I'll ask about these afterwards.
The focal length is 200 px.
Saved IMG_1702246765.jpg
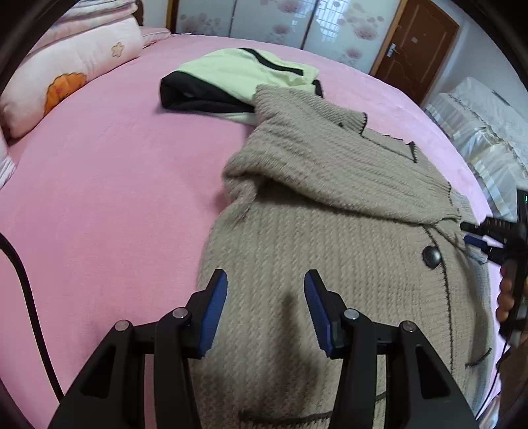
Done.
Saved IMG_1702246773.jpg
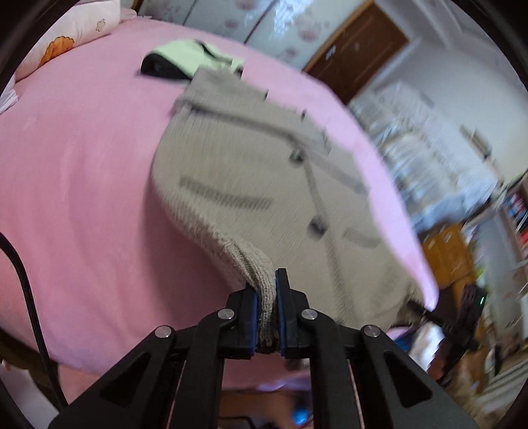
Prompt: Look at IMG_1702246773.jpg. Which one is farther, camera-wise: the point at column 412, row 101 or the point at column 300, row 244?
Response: the point at column 412, row 101

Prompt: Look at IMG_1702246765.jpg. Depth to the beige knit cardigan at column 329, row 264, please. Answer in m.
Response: about 0.15 m

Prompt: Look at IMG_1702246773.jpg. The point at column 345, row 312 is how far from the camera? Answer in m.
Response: about 0.25 m

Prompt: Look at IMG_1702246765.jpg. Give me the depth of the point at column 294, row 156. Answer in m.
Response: about 0.18 m

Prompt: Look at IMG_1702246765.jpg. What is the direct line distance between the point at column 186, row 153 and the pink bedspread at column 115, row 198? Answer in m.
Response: about 0.09 m

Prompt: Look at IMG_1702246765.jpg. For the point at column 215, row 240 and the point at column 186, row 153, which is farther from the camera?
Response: the point at column 186, row 153

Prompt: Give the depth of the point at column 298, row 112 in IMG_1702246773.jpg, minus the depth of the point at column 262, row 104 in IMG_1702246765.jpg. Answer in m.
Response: 0.33 m

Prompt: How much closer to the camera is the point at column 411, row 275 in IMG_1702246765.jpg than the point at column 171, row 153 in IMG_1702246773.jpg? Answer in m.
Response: 0.07 m

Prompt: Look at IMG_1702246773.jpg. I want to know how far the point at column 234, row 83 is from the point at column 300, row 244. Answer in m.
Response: about 0.40 m

